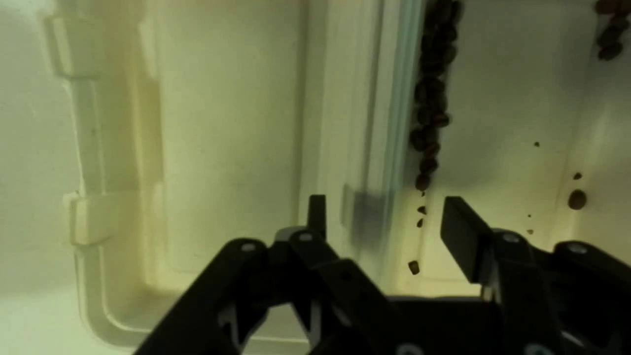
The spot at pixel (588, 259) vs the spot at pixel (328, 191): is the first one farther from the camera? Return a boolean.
False
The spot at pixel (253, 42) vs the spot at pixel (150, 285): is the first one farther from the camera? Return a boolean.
False
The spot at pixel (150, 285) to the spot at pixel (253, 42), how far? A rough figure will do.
The distance is about 15 centimetres.
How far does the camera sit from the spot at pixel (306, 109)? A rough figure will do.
Estimated at 19 centimetres.
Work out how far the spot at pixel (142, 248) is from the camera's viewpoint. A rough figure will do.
Roughly 21 centimetres.
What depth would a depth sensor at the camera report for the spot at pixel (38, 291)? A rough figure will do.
Looks like 22 centimetres.
